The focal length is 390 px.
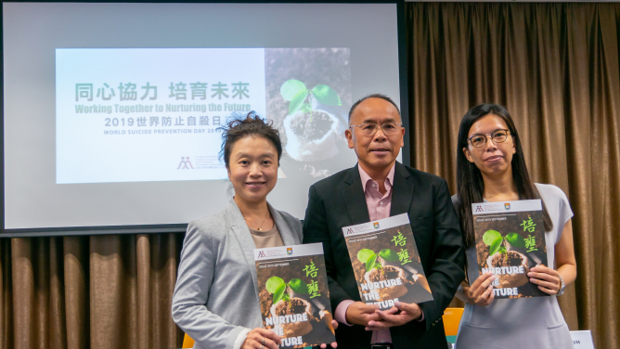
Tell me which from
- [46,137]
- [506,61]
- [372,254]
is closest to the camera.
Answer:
[372,254]

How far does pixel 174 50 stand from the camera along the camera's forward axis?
121 inches

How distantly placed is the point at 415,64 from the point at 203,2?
1833mm

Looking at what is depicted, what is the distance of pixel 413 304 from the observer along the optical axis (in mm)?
1258

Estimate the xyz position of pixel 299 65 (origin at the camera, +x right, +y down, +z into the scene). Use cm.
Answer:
(-9, -87, 314)

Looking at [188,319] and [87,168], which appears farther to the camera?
[87,168]

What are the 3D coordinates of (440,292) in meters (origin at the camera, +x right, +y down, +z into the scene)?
(0.43, 0.39, 1.31)

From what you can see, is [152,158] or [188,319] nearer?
[188,319]

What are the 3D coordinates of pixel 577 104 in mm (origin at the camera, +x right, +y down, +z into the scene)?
(2417, -633, 3559)

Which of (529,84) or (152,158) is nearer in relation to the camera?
(152,158)

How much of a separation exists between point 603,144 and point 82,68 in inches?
175

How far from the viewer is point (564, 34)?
11.8ft

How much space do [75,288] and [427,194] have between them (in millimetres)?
2837

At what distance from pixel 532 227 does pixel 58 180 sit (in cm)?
309

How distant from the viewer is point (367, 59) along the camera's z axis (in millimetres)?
3186

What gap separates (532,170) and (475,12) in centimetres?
150

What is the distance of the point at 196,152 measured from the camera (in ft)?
9.93

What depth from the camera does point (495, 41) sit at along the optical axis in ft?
11.5

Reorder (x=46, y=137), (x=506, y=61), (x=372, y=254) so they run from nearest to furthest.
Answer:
(x=372, y=254) < (x=46, y=137) < (x=506, y=61)

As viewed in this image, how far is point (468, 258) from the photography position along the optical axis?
1579mm

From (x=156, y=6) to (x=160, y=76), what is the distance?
1.83ft

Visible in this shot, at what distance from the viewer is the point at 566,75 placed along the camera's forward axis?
3.60m

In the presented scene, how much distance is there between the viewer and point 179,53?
3.07m
